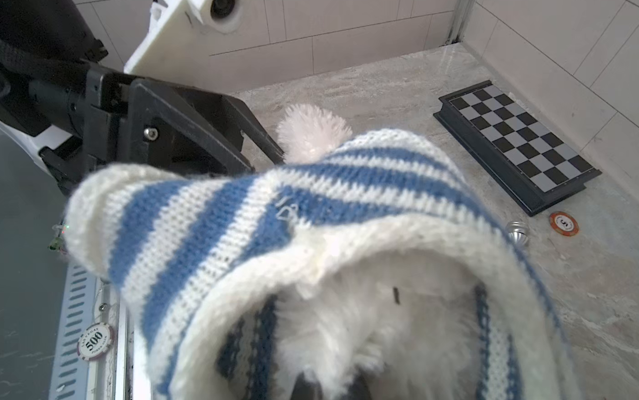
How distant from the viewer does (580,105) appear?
55.4cm

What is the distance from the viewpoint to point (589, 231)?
1.511ft

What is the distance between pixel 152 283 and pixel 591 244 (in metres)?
0.581

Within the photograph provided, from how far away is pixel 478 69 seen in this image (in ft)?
2.249

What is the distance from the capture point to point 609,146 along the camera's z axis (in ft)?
1.724

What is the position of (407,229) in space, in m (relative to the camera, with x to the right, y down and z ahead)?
(0.020, 0.007, 0.071)

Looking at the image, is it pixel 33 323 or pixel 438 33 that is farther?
pixel 438 33

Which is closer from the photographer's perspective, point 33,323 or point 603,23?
point 33,323

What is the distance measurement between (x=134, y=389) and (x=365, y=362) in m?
0.388

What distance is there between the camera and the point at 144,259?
0.266 ft

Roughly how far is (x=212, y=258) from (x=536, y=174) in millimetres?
541

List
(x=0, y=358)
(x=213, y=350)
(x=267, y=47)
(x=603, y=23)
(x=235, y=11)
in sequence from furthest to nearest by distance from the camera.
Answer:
(x=267, y=47)
(x=603, y=23)
(x=0, y=358)
(x=235, y=11)
(x=213, y=350)

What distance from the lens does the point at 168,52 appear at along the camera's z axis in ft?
0.634

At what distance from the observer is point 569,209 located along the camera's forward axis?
48.2cm

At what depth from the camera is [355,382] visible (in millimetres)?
78

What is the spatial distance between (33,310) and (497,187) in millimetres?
692

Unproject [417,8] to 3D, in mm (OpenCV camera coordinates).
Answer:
(234, -425, 717)

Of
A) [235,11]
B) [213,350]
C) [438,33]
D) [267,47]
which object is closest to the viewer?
[213,350]

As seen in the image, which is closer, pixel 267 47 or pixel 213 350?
pixel 213 350

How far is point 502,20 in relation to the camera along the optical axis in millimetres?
658

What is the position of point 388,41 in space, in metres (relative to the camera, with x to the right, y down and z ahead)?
(0.173, -0.371, 0.758)

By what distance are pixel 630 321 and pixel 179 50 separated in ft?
1.890

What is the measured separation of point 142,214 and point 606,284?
56.2 centimetres
